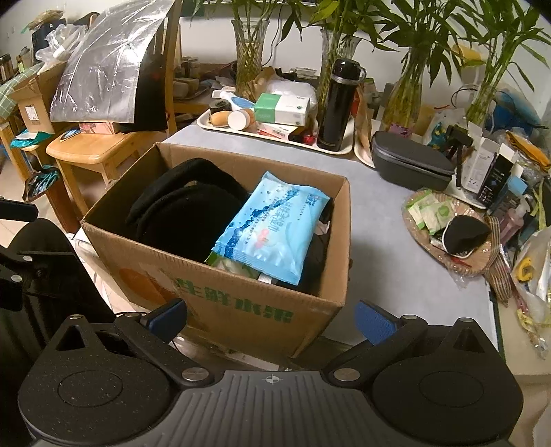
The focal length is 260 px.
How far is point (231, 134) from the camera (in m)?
0.638
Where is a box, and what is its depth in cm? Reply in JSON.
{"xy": [241, 303], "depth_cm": 21.8}
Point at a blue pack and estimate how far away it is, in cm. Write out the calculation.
Pixel: (272, 227)
Opposite edges: (238, 212), (311, 239)
Span in the image = √((311 - 238)² + (239 - 212)²) = 78 px
True span ≈ 7.5 cm
Depth = focal length · true span / span in the image = 260 · 7.5 / 78 = 25.0 cm
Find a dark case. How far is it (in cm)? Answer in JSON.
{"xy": [413, 165], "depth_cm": 49.8}
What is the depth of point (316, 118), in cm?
65.2
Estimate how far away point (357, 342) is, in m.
0.335
